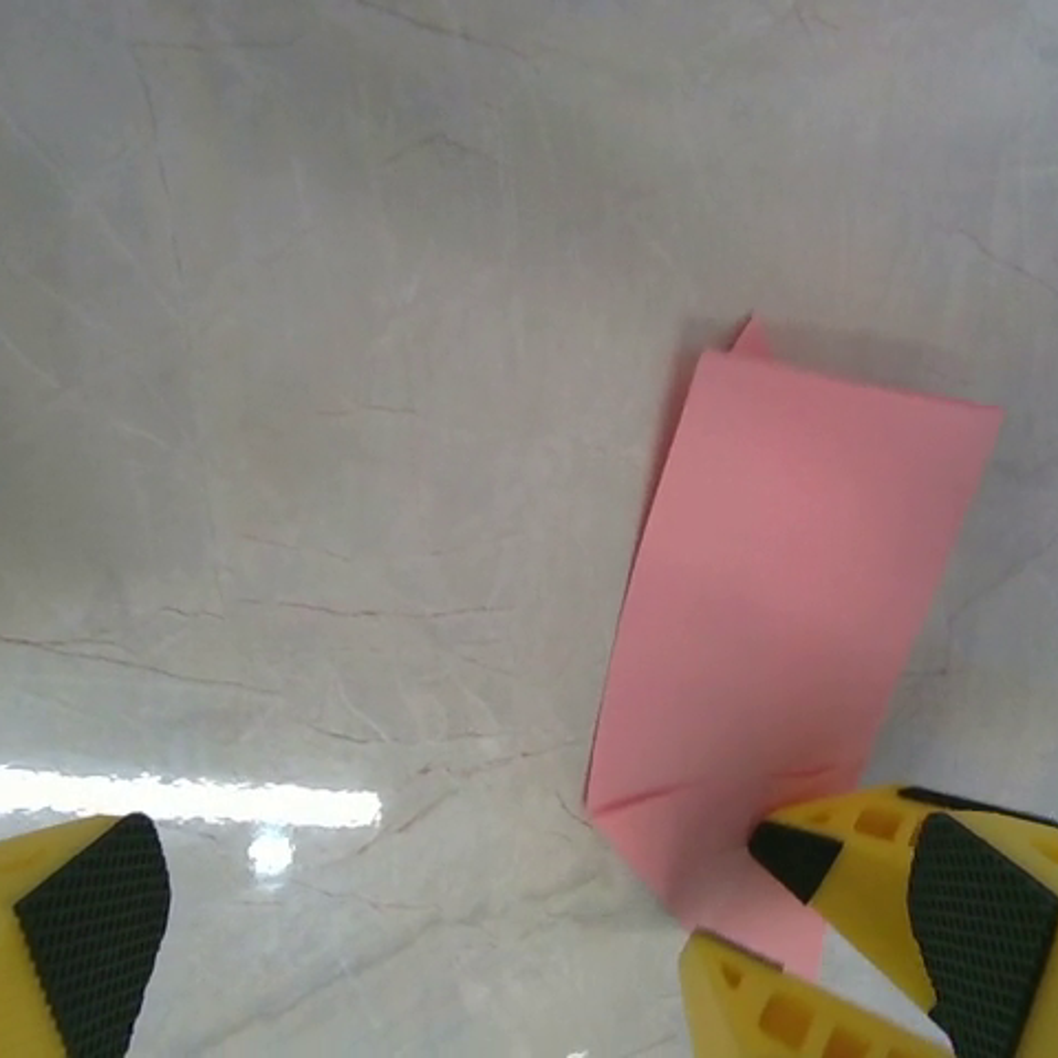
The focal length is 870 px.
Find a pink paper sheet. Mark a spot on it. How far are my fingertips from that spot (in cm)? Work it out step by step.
Where the fingertips would meet: pixel (534, 859), depth ≈ 9.3 cm
Pink paper sheet: pixel (812, 501), depth ≈ 20.3 cm
Forward = object depth - fingertip depth = 20.3 - 9.3 = 11.0 cm
Right of the fingertips ≈ 6.6 cm
Down from the fingertips ≈ -4.2 cm
Straight-line distance = sqrt(forward^2 + right^2 + down^2) = sqrt(11.0^2 + 6.6^2 + (-4.2)^2) = 13.5 cm
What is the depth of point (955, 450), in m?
0.229
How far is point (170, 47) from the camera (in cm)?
10.8
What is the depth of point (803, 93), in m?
0.166
